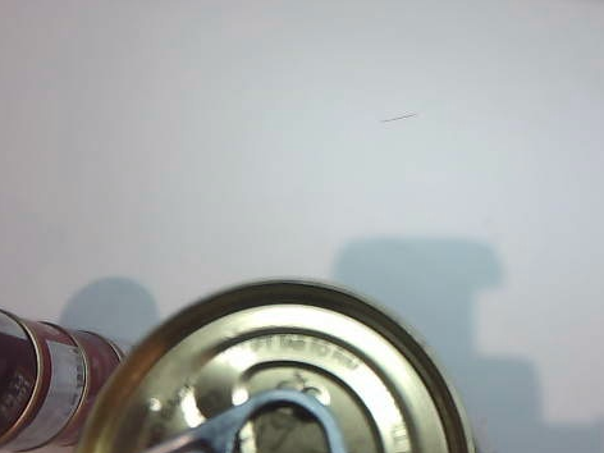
So which is further, point (588, 188) or point (205, 138)? Format: JSON
Answer:
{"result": "point (205, 138)"}
What depth would a depth sensor at the camera report for point (594, 71), in m? Round it. Format: JSON
Answer:
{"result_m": 0.33}
I'd like the distance from the camera to point (31, 132). Measure in m. Round it. Format: JSON
Answer:
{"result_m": 0.38}
Which has the lower depth value, point (77, 384) or point (385, 32)? Format: JSON
Answer:
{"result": "point (77, 384)"}
Depth estimate for point (265, 5), please. Measure in m. Round it. Format: JSON
Answer:
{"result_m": 0.38}
Find the distance between point (77, 384) and point (385, 32). Measure in m. Round it. Format: JSON
Answer:
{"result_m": 0.26}
